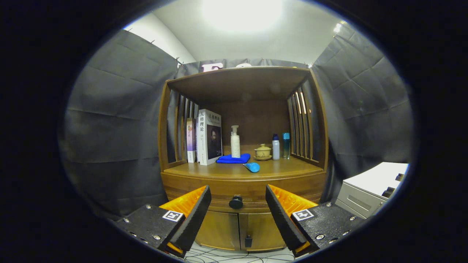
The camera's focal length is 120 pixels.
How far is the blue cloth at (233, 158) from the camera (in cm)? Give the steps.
True size ~ 14.1 cm
Edge pixels: (218, 158), (249, 158)
Size in pixels = 249 - 218 = 31 px
Distance = focal length * true size / size in pixels = 120 * 14.1 / 31 = 54.6 cm
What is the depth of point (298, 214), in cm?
6.2
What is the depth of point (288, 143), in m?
0.551
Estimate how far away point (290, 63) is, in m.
1.116
